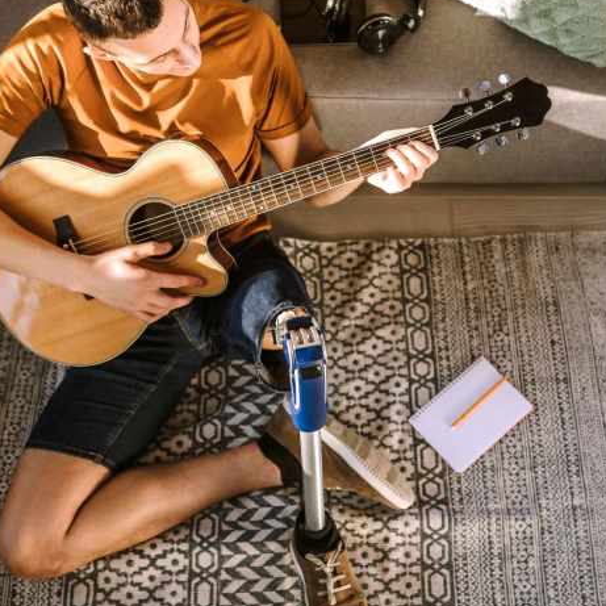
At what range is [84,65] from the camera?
1.49 m

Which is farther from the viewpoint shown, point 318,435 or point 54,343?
point 54,343

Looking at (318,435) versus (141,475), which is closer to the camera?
(318,435)

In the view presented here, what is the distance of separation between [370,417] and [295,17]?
0.95 m

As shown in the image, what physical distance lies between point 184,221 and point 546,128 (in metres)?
0.89

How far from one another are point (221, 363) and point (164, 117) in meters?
0.68

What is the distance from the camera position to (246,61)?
1.50 metres

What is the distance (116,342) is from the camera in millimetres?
1661

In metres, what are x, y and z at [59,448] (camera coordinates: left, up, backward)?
(0.50, -0.30, -1.69)

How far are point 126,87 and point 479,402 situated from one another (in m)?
1.06

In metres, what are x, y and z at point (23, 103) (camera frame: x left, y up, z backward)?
(0.52, 0.37, -1.51)

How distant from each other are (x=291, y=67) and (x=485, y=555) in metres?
1.13

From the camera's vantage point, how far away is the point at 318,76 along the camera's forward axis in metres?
1.82

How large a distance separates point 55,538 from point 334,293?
85 centimetres

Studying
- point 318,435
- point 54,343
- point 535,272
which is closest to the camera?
point 318,435

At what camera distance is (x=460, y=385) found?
1949 mm

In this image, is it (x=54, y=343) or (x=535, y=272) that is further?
(x=535, y=272)

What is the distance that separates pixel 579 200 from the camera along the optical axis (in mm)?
2126

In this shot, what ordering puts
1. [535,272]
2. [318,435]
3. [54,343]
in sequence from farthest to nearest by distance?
[535,272]
[54,343]
[318,435]

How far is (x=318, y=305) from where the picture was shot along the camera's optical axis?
6.70 feet

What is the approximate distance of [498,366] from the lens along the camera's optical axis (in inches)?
77.5

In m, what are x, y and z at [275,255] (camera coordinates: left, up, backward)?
(0.06, 0.10, -1.69)

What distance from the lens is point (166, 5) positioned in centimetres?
130
